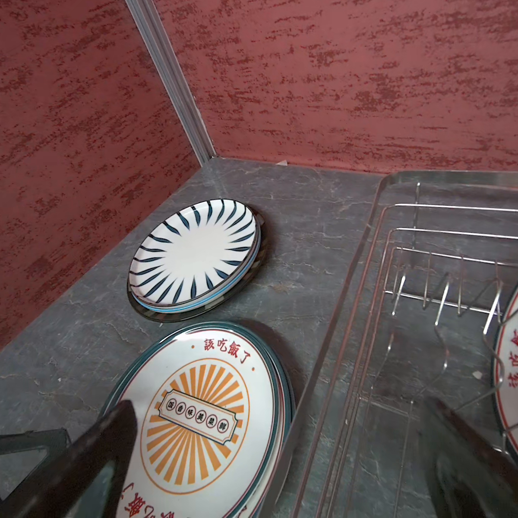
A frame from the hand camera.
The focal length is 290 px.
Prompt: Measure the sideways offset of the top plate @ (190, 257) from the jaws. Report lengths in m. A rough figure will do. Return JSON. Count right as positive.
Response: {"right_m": -0.12}

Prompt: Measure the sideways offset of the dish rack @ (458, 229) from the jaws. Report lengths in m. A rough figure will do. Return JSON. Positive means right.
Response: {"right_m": 0.24}

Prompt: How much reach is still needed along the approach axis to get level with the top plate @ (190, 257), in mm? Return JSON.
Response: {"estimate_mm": 326}

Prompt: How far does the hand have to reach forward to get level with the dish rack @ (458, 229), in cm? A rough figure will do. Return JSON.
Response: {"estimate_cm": 28}

